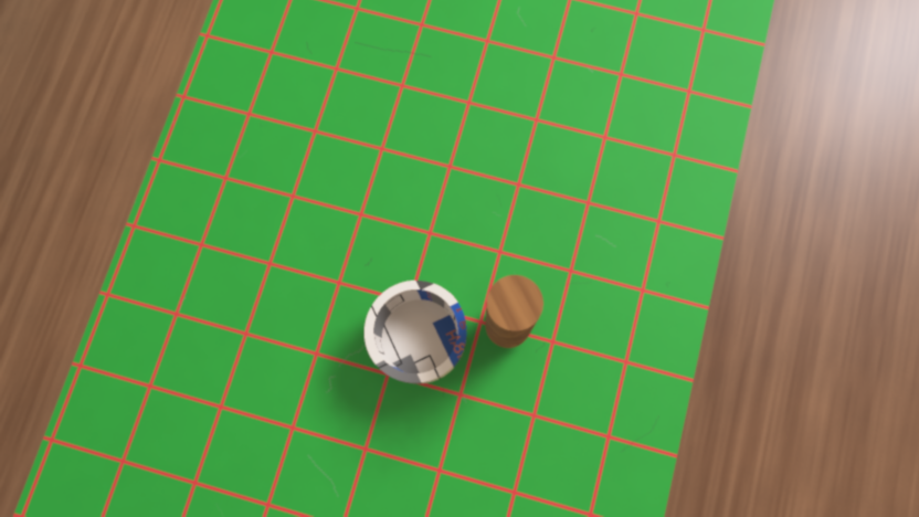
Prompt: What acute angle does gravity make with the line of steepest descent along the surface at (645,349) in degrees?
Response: 90

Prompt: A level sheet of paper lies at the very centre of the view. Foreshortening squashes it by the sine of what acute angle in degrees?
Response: 78

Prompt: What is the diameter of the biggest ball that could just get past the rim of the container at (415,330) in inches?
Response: 1.5

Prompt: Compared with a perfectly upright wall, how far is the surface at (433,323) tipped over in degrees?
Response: 90

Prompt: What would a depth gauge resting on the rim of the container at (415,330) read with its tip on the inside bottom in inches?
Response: 1.0

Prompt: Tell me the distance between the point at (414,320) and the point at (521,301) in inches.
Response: 3.2

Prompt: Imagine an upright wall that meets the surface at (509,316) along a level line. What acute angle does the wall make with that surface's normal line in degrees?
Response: 0

